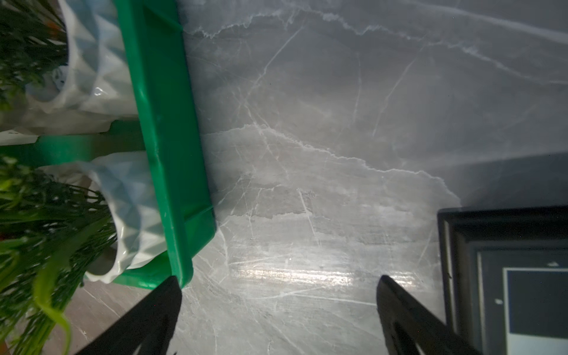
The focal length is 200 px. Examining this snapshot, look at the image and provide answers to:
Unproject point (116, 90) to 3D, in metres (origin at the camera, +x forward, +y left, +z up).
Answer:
(0.140, 0.114, 0.055)

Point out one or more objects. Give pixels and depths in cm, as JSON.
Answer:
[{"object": "black-and-grey checkered board", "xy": [507, 275], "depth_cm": 10.3}, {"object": "box", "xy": [166, 123], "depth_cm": 15.2}]

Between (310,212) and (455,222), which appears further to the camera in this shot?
(310,212)

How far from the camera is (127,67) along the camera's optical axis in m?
0.137

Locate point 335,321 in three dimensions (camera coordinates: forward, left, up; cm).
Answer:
(18.2, -5.2, -12.6)

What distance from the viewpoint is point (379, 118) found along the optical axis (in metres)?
0.143

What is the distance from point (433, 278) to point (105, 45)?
273 mm

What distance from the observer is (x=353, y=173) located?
0.509 feet

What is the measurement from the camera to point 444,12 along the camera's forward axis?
122mm

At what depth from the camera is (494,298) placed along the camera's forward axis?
0.349ft

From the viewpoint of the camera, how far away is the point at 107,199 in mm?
127

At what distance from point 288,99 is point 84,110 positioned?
15.2cm

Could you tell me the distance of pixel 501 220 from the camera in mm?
117

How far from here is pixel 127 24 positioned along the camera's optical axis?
0.127 metres

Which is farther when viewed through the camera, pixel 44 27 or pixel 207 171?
pixel 207 171

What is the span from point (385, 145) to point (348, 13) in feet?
0.296

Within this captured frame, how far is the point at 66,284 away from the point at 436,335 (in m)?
0.198

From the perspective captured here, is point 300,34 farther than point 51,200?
Yes
